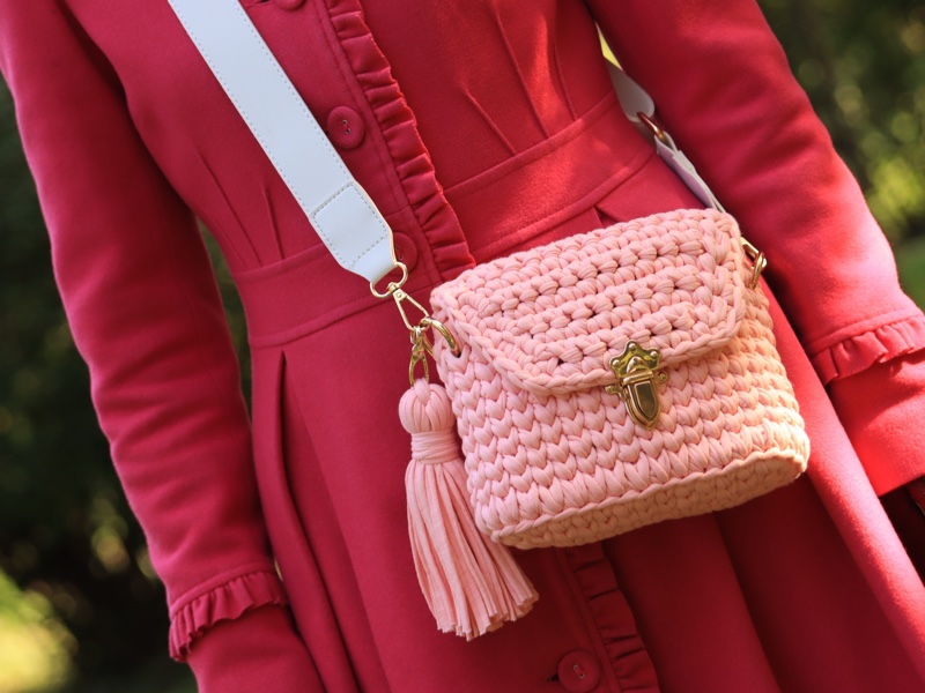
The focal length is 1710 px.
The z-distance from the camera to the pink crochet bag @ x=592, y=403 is 93.8 centimeters.
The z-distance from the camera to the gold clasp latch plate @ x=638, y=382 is 93.0 centimeters.
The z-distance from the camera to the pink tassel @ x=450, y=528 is 97.9 centimeters.
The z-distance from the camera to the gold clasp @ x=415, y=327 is 101.3 centimeters.
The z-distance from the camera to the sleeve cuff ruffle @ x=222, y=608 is 106.1 centimeters.
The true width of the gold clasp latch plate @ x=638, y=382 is 3.4 centimeters.
